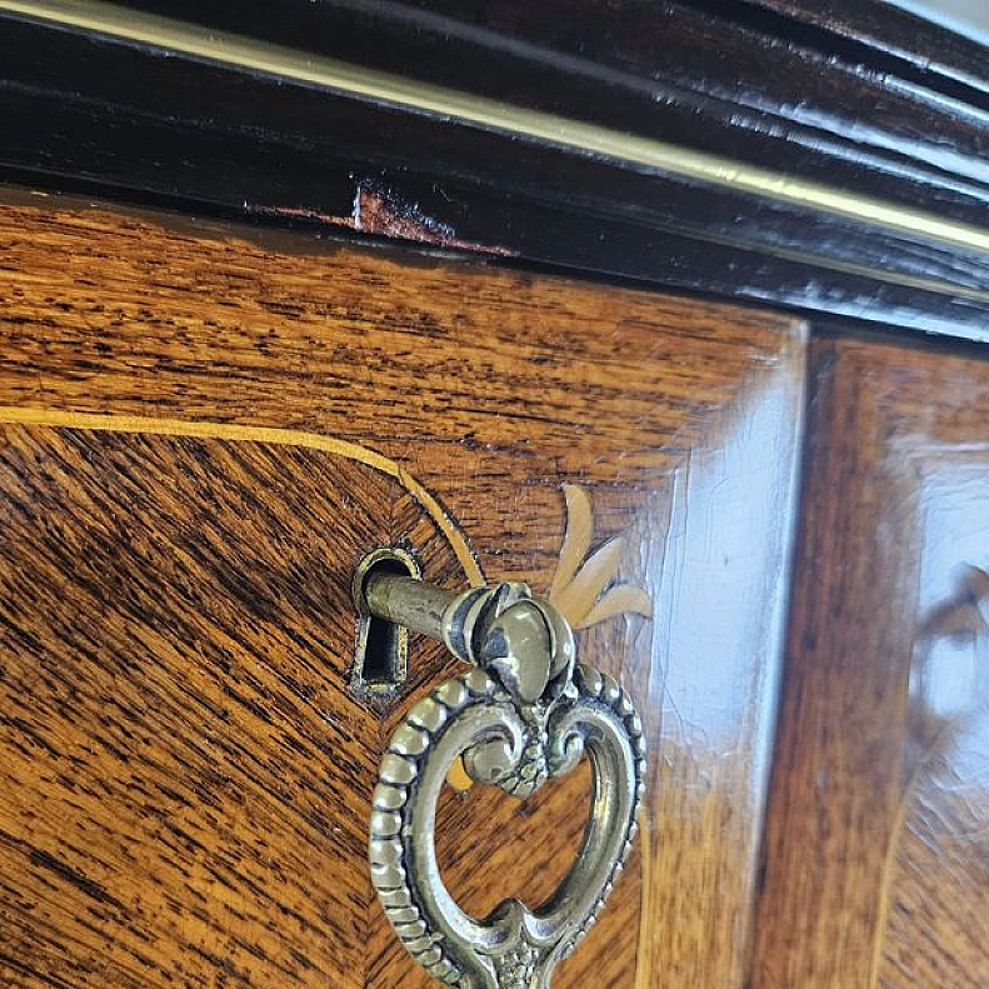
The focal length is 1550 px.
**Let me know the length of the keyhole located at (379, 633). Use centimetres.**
around 2.0 centimeters

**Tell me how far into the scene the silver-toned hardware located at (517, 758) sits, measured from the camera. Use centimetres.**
17.9 centimeters from the camera.

